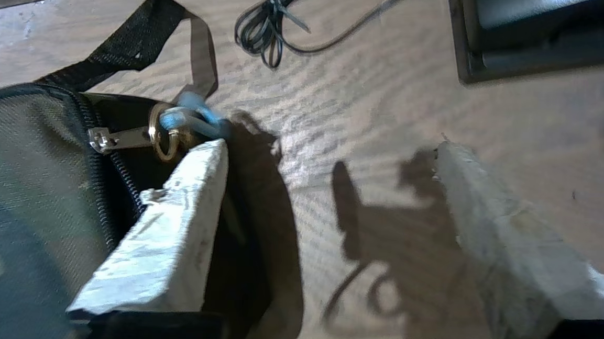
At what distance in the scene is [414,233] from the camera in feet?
0.99

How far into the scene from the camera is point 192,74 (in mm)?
338

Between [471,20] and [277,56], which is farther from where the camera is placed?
[277,56]

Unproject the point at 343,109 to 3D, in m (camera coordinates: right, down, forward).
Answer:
(0.039, -0.057, 0.316)

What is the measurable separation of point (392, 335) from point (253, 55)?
295mm

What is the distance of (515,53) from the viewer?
24.4 cm

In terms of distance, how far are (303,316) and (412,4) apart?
0.31m

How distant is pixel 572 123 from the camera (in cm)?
28.5

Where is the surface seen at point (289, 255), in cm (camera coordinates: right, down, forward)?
(-1.2, 8.2, 31.9)

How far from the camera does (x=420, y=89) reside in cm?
30.6

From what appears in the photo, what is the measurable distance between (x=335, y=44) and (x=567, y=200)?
0.25 meters

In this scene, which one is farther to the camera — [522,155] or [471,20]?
[522,155]

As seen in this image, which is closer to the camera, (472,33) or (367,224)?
(472,33)

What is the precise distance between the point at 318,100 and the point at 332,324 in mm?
211

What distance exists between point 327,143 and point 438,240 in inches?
5.27

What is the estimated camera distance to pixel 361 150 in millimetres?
312

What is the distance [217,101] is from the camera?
0.33 metres

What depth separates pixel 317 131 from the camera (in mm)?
319

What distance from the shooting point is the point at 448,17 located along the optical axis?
0.998ft

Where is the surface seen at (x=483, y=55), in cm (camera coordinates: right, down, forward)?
(13.5, -8.5, 24.7)

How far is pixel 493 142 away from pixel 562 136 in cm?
5.7
